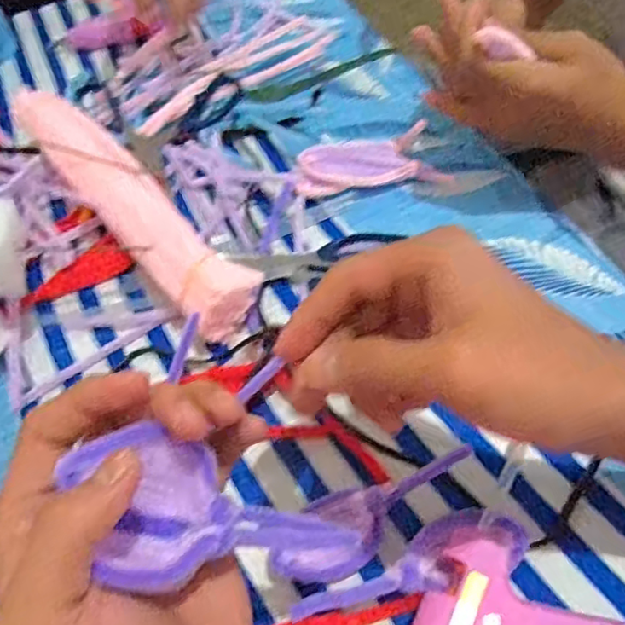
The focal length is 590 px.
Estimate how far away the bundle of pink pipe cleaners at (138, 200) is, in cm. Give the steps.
Opposite edges: (17, 93), (243, 319)
Actual size ≈ 24.3 cm
Size in pixels = √((243 - 17)² + (319 - 93)²) = 320 px
Distance = focal length × actual size / size in pixels = 590 × 24.3 / 320 = 44.8 cm
